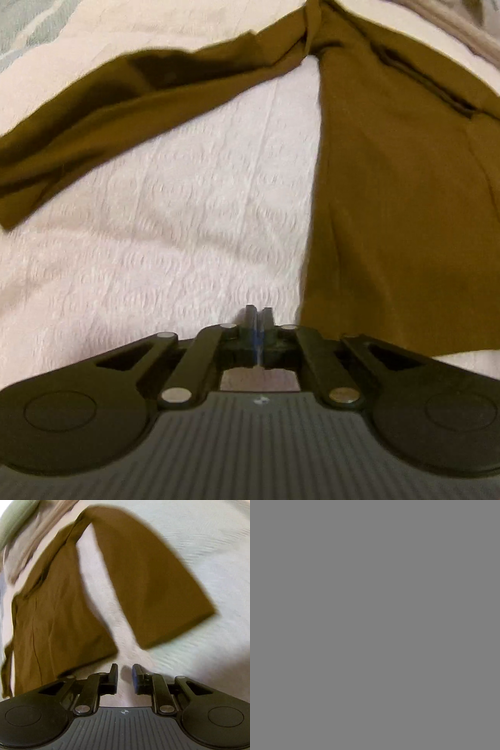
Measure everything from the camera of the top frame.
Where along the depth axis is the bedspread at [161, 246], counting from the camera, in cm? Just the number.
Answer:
18.5
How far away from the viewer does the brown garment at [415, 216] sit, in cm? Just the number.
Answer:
21.1
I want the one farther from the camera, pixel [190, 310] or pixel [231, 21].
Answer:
pixel [231, 21]
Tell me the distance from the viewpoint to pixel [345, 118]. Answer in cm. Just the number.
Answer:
23.4
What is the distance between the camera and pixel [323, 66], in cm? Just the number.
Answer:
25.6
